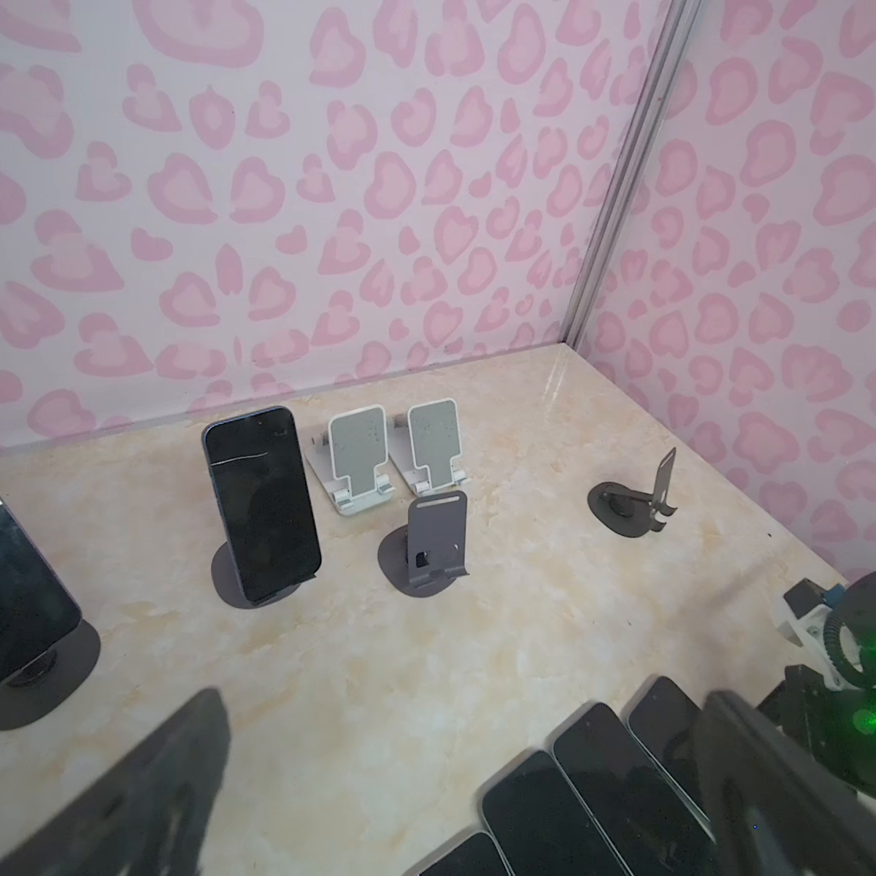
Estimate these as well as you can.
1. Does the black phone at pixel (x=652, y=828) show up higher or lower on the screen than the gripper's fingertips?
The black phone at pixel (x=652, y=828) is lower in the camera image.
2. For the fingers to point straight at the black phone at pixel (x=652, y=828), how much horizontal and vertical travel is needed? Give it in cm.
Go 14.9 centimeters to the right and 33.0 centimeters down.
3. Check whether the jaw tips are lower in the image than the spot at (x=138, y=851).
No.
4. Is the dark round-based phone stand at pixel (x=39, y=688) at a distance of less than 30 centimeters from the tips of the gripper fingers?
No
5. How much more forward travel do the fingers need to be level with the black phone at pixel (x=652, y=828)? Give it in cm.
14.7 centimeters ahead.
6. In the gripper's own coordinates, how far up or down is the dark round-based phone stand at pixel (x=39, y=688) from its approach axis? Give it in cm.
The gripper's vertical error to the dark round-based phone stand at pixel (x=39, y=688), expressed in its own frame, is 23.0 centimeters down.
